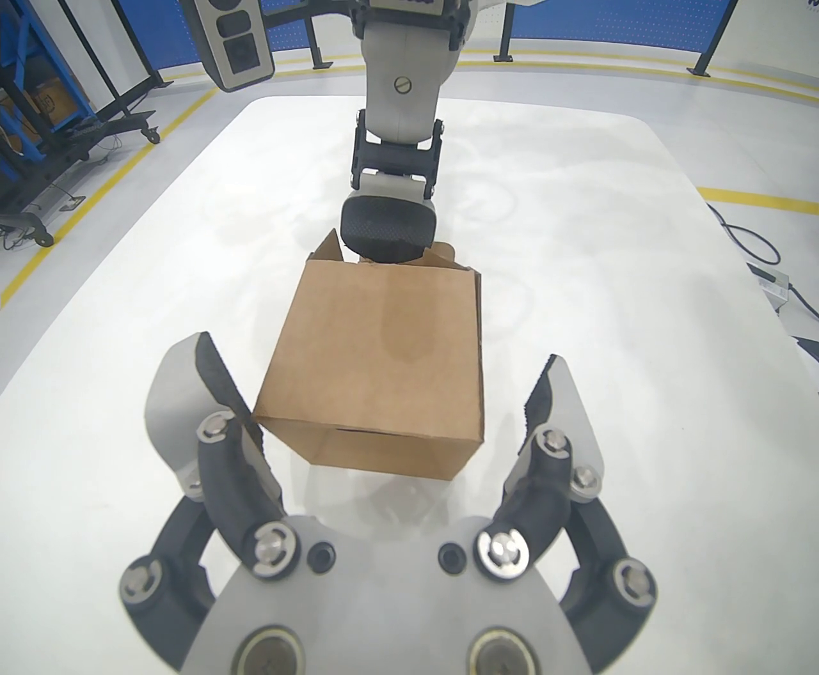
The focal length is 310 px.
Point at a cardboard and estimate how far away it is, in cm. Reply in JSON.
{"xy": [373, 380], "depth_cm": 10.9}
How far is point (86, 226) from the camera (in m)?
1.427
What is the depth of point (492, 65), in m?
2.227
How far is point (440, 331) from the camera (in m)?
0.120
